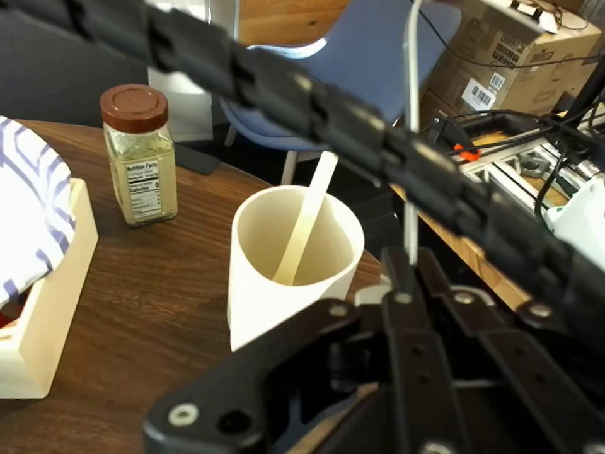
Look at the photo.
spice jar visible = 1.
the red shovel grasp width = Not in the image.
